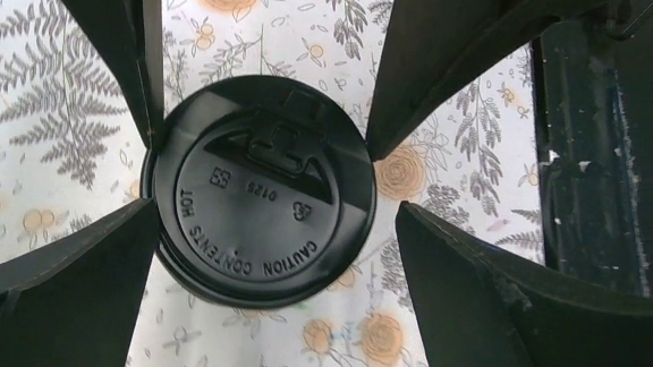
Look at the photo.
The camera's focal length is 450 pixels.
1. Give the depth of the round black plastic lid @ column 261, row 182 relative to the camera. I need it in centimetres. Format: JSON
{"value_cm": 15.8}
2. Determine whether the round black plastic lid @ column 261, row 182 is narrower than 10 cm. Format: JSON
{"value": true}
